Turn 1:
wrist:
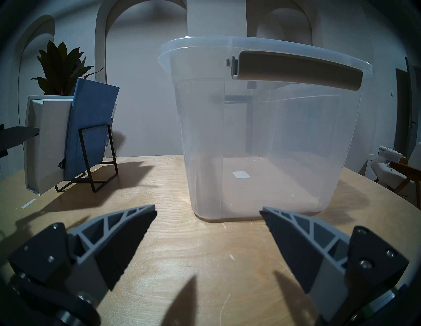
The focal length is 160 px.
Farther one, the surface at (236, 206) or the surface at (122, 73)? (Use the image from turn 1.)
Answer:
the surface at (122, 73)
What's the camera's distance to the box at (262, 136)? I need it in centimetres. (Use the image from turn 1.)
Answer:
18.0cm
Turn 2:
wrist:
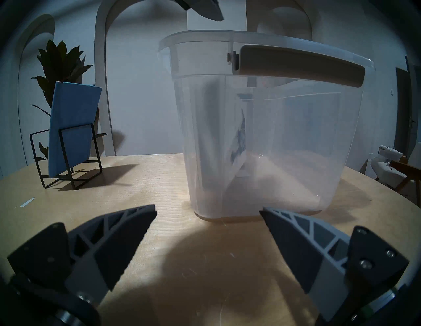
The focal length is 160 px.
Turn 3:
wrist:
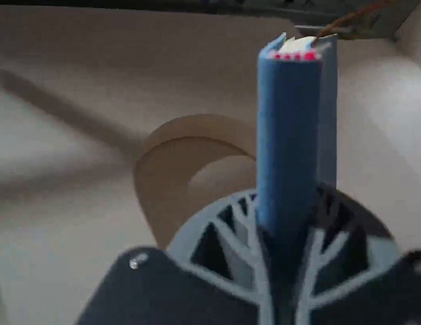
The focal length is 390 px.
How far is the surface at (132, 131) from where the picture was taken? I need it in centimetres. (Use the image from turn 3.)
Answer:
166.7cm
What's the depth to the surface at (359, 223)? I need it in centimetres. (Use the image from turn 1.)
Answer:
20.3cm
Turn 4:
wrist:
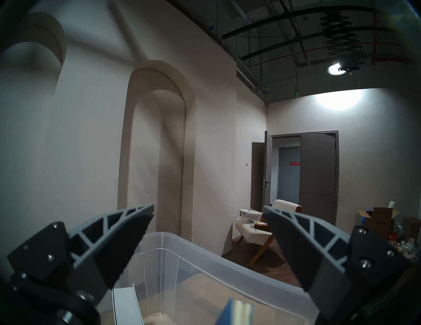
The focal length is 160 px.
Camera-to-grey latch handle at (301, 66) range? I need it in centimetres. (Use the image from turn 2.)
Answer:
12.6cm
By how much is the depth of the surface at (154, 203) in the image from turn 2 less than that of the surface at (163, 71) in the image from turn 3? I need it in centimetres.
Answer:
167.5cm
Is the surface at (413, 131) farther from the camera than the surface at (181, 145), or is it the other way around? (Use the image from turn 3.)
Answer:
the surface at (413, 131)
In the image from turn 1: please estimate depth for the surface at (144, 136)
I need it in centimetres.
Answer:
155.1cm
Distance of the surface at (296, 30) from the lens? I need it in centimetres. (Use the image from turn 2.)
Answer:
137.0cm
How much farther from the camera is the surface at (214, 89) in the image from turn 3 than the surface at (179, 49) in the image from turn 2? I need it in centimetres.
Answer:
187.8cm
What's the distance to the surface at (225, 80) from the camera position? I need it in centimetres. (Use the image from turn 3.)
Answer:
209.7cm
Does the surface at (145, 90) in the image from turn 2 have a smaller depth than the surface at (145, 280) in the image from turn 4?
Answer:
no
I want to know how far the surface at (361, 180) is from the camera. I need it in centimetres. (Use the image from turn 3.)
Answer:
200.3cm
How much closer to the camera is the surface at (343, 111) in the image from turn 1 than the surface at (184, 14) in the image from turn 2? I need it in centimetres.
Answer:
108.4cm
